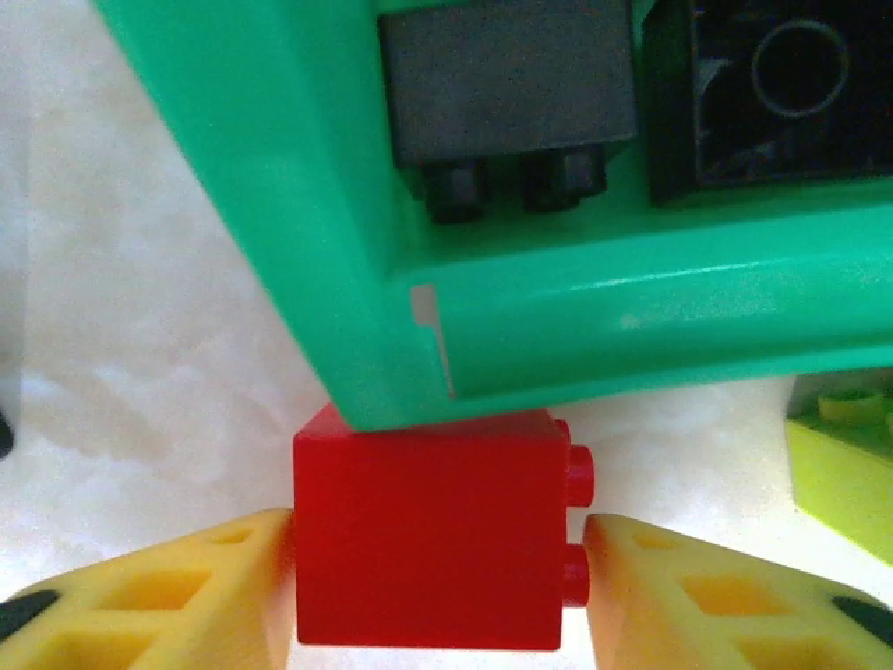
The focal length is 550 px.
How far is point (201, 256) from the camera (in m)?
0.10
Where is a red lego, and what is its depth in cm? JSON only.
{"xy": [426, 532], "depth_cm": 8.0}
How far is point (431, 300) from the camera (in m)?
0.06
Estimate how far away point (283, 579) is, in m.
0.08
